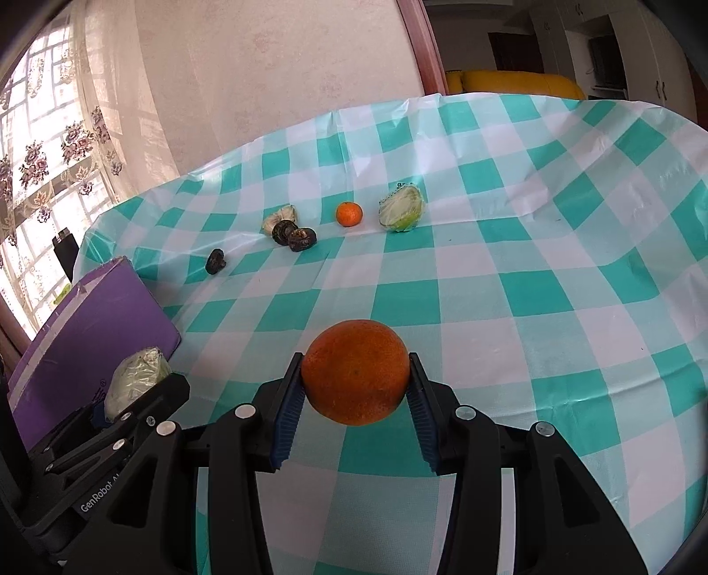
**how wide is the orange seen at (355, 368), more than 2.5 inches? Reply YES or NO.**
NO.

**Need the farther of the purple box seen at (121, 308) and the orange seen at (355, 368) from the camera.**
purple box

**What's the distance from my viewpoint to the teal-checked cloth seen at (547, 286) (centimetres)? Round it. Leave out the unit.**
20

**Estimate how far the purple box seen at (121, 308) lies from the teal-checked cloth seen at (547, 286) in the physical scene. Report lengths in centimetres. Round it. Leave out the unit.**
40

